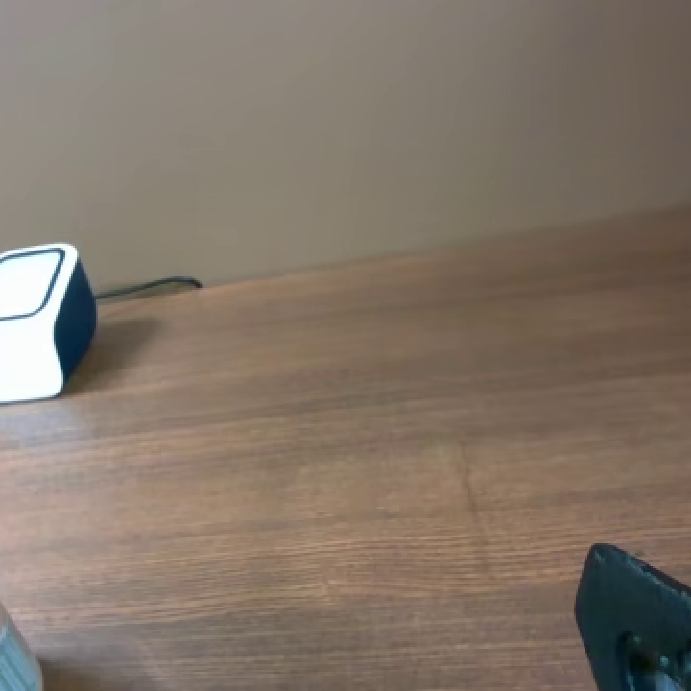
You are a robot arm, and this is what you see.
Query: What's the move from fingertips to the green-lidded jar seen at (0, 663), per gripper axis?
Result: left 10cm, then down 13cm, then forward 9cm
